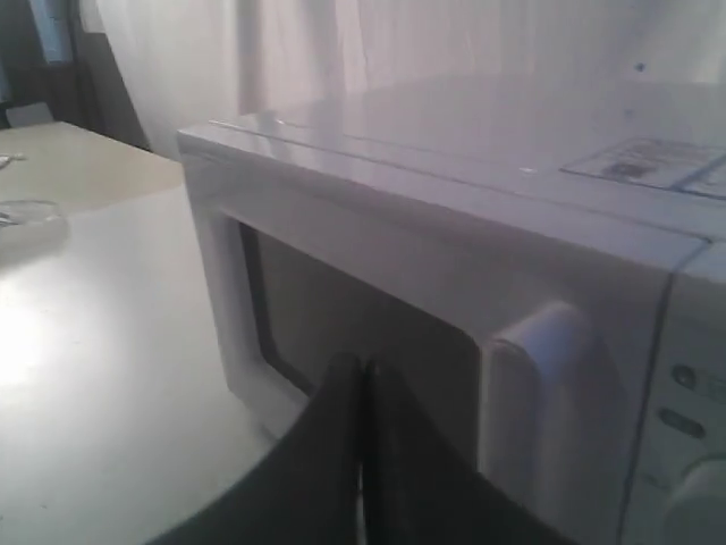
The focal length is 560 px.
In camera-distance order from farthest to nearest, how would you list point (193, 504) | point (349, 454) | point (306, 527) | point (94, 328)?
1. point (94, 328)
2. point (193, 504)
3. point (349, 454)
4. point (306, 527)

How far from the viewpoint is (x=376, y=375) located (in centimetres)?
10.7

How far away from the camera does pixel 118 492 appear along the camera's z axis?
39.5cm

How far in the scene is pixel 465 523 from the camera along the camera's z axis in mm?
63

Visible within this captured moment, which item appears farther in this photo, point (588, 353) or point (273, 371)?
point (273, 371)

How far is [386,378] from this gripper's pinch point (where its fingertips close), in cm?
1.7

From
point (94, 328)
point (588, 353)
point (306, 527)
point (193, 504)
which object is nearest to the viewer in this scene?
point (306, 527)

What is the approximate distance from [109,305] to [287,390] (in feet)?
1.159

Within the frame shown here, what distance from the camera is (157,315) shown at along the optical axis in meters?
0.630

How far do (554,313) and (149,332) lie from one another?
1.723 ft

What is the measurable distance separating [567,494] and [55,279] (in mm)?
742

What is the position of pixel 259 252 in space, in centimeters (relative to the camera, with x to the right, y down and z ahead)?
(-6.9, 0.3, 37.9)

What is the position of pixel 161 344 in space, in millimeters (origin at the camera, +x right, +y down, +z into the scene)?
(-203, 98, 570)

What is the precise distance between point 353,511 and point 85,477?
16.52 inches

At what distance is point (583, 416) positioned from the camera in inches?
6.41

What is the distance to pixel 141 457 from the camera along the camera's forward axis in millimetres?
425

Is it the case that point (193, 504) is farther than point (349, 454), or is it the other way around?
point (193, 504)

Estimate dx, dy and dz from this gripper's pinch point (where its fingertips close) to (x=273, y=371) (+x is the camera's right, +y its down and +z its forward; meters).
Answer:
(-0.066, 0.062, 0.305)

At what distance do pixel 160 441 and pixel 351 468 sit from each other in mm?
410

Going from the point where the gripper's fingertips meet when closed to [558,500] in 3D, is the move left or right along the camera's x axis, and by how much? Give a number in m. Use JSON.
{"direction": "right", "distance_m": 0.063}

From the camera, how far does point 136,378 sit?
520 millimetres

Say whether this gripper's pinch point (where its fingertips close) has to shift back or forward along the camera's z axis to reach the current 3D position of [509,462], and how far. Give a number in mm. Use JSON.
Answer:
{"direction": "forward", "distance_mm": 55}

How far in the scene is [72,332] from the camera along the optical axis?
613 mm

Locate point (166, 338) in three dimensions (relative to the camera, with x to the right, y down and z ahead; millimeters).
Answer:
(-201, 93, 579)

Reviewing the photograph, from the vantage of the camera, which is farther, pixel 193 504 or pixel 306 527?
pixel 193 504

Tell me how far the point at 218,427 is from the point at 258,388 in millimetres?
49

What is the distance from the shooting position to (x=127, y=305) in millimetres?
658
